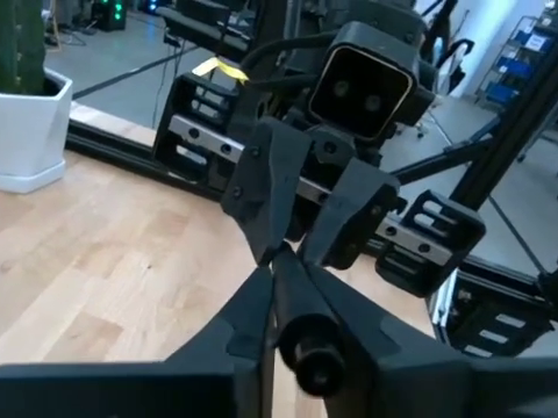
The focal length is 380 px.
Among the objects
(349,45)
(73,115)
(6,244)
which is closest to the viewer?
(349,45)

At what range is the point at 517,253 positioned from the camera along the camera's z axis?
2795 millimetres

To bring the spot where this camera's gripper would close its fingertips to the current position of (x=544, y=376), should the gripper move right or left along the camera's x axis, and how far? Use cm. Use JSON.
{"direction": "right", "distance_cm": 2.3}

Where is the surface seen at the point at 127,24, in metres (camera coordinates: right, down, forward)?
(-2.024, -2.458, 4.867)

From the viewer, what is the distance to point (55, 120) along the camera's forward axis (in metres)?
0.462

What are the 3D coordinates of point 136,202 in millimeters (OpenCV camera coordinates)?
(-212, -10, 546)

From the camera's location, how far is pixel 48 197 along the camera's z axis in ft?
1.613

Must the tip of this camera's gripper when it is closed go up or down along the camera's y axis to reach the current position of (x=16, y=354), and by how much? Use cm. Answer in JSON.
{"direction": "down", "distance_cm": 11.0}

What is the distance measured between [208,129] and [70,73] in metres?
3.469

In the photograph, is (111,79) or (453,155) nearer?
(453,155)

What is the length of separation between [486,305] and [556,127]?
564.1 centimetres

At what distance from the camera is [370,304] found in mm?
80

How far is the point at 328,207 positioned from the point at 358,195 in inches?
0.72

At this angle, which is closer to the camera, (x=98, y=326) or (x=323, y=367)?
(x=323, y=367)

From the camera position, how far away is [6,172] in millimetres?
460

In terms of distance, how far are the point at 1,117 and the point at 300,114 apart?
0.392 meters

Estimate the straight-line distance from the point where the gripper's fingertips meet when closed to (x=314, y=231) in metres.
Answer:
0.051

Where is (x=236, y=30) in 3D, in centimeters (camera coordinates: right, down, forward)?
(-12.5, -51.8, 108.7)

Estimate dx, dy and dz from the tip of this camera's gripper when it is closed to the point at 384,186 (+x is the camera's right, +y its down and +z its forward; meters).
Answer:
(0.048, -0.031, 0.074)

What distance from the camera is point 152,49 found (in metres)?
4.292

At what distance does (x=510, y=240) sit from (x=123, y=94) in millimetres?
3227

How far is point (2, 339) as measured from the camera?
0.320 meters

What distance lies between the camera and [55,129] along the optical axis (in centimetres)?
47.4

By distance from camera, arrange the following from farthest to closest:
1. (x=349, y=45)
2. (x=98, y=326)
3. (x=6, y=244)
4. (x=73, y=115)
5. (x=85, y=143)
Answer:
1. (x=73, y=115)
2. (x=85, y=143)
3. (x=6, y=244)
4. (x=98, y=326)
5. (x=349, y=45)

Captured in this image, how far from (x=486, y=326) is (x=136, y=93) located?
3.138 meters

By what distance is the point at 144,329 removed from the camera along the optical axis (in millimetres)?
379

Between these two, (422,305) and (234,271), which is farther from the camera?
(422,305)
